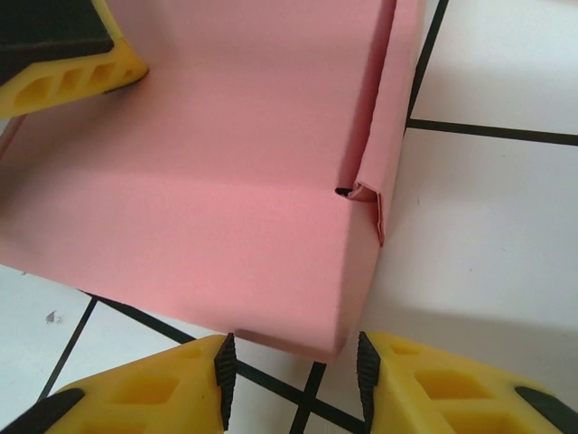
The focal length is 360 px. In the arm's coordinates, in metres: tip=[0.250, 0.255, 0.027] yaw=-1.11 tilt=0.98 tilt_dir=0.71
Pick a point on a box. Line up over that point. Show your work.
Box: pixel (226, 182)
Where the gripper would land: (296, 352)
Offset right in the image ≈ -0.014 m
Offset up in the image ≈ 0.045 m
Image right, in the arm's axes = (cos(yaw), sin(yaw)) = (cos(-1.11), sin(-1.11)) = (0.445, -0.896)
Image up, in the arm's axes = (-sin(yaw), cos(yaw)) = (0.896, 0.445)
Move = offset right × image right + offset up × image up = -0.014 × (0.445, -0.896) + 0.045 × (0.896, 0.445) = (0.034, 0.033) m
New position = tip + move = (0.250, 0.255) + (0.034, 0.033) = (0.284, 0.288) m
Distance to move = √(0.034² + 0.033²) = 0.047 m
Lined up to begin with (within 0.02 m)? 0.047 ≥ 0.02, so no
